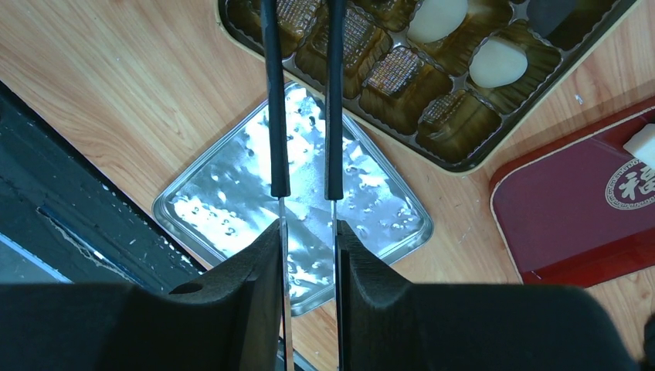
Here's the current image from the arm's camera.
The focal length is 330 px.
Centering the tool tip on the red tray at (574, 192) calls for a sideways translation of 22.1 cm right.
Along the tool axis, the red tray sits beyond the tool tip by 9.7 cm.
